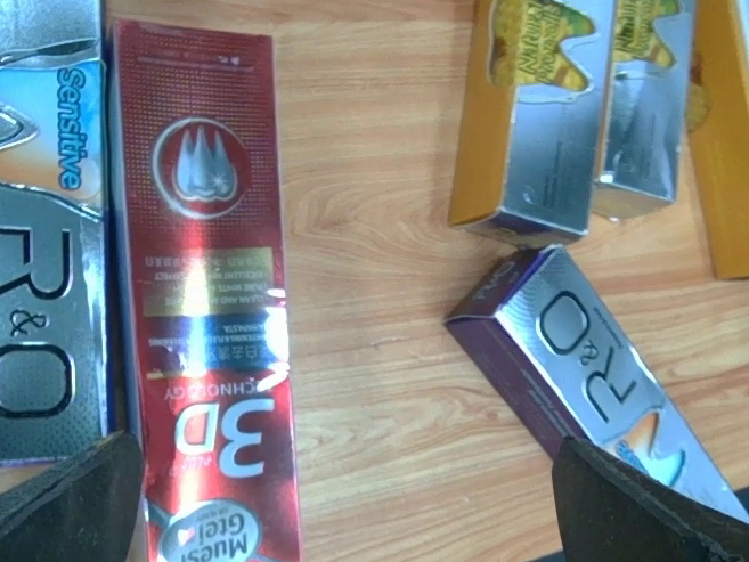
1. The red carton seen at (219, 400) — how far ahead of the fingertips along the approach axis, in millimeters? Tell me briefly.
76 millimetres forward.
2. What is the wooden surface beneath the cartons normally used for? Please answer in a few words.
Supporting objects placed on it
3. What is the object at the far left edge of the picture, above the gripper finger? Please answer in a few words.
A silver R&O Sensitive box
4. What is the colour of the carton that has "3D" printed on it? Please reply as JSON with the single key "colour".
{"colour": "red"}
